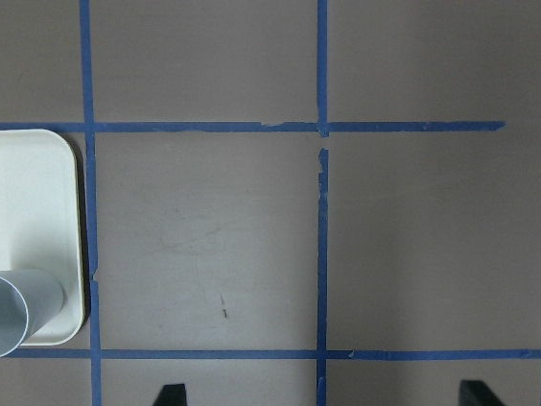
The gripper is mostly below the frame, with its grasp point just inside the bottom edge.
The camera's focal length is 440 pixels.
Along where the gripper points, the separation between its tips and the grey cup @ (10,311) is 11 inches.
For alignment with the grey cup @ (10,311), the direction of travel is left.
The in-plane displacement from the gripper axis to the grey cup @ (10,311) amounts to 12 inches left and 2 inches down.
